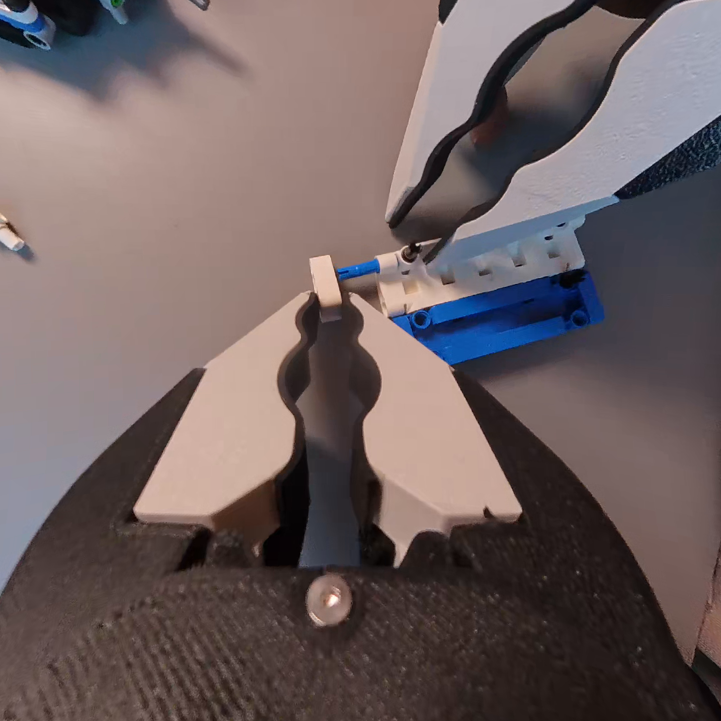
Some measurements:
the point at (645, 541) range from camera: 19.8cm
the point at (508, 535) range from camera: 6.6cm
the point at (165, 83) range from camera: 13.3cm
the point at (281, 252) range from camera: 14.9cm
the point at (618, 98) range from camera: 9.3cm
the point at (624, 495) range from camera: 19.4cm
